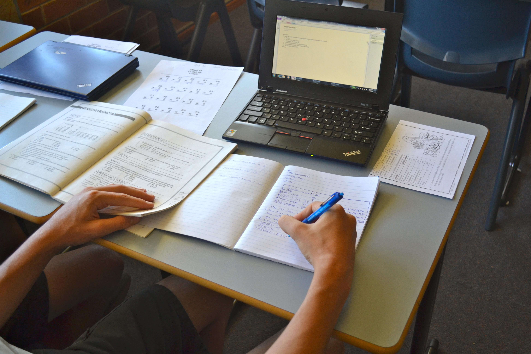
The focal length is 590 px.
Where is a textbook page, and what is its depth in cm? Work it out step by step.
Pixel: (154, 166)
Opposite edges: (53, 195), (235, 144)
Span in pixels = √((235 − 53)² + (195 − 144)²) = 189 px
Actual span ≈ 30.9 cm
Distance = focal length × actual span / span in pixels = 590 × 30.9 / 189 = 96.5 cm
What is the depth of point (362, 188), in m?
0.898
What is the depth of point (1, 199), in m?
0.918
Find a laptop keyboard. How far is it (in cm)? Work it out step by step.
Pixel: (313, 118)
Opposite edges: (246, 108), (379, 127)
Span in pixels = √((379 − 246)² + (127 − 108)²) = 134 px
Actual span ≈ 23.1 cm
Distance = focal length × actual span / span in pixels = 590 × 23.1 / 134 = 101.7 cm
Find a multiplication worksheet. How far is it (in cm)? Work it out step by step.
Pixel: (185, 93)
Opposite edges: (124, 103), (235, 83)
Span in pixels = √((235 − 124)² + (103 − 83)²) = 113 px
Actual span ≈ 21.7 cm
Distance = focal length × actual span / span in pixels = 590 × 21.7 / 113 = 113.3 cm
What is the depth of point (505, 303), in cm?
132.4
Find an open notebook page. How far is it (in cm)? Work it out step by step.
Pixel: (221, 201)
Opposite edges: (145, 225), (281, 165)
Span in pixels = √((281 − 145)² + (225 − 165)²) = 149 px
Actual span ≈ 22.5 cm
Distance = focal length × actual span / span in pixels = 590 × 22.5 / 149 = 89.1 cm
